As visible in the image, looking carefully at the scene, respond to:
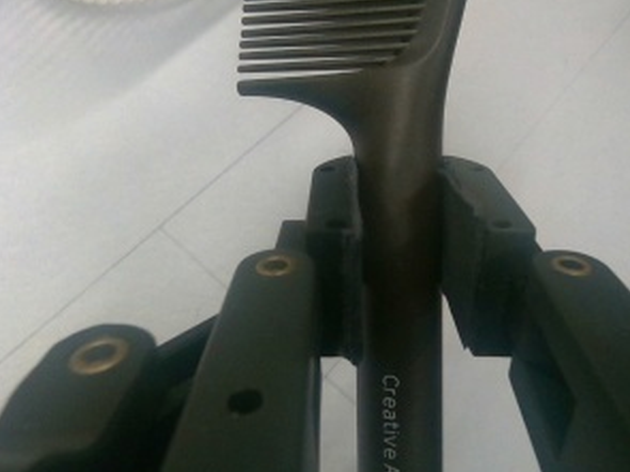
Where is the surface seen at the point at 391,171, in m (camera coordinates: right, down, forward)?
(0.016, -0.013, 0.094)

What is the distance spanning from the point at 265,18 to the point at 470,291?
0.067m

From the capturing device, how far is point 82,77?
0.233m

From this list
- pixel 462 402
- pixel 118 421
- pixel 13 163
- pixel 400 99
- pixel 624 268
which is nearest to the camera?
pixel 118 421

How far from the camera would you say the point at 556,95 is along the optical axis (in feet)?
0.755

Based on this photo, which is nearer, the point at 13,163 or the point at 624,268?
the point at 624,268

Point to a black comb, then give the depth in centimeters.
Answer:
(402,178), 9.4 centimeters

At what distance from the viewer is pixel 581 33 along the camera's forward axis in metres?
0.248

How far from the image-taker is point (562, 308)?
6.4cm

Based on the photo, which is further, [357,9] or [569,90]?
[569,90]

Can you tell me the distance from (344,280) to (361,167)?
1.06 inches

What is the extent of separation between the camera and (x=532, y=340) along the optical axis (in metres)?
0.073

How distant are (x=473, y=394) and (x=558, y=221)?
9.0 cm

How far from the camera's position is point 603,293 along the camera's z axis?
67mm

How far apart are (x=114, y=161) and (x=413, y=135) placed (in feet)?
0.537

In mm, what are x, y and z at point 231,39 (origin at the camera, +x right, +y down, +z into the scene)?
(-42, -100, 243)

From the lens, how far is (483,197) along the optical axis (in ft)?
0.288

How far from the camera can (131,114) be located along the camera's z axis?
0.225 meters
